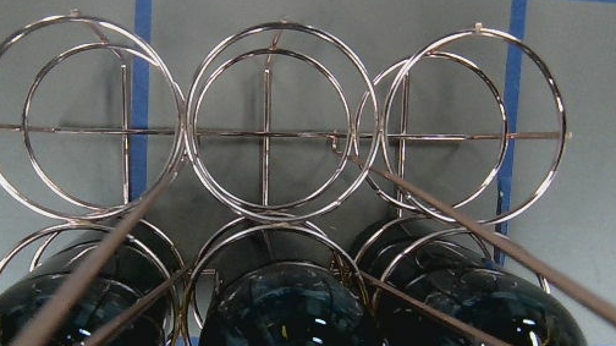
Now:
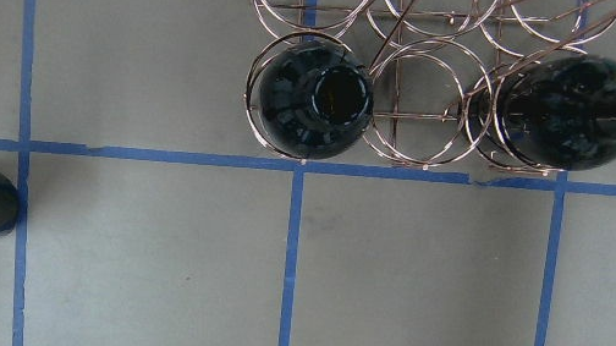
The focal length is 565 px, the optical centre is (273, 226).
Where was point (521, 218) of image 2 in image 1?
out of view
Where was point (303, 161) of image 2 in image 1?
hidden
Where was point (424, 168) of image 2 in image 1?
hidden
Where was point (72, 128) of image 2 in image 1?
out of view
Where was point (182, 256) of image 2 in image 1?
out of view
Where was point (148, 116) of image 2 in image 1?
out of view
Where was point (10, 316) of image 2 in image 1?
out of view
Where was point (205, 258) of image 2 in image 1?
out of view
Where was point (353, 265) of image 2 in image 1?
out of view
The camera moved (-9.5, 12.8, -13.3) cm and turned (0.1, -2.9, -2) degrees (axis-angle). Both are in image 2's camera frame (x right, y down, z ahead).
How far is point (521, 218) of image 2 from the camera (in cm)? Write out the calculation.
In image 1: out of view, so can't triangulate
Depth by eye ~ 51.2 cm
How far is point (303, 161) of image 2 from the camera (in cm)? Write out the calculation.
In image 1: hidden, so can't triangulate
Depth by eye ~ 50.2 cm
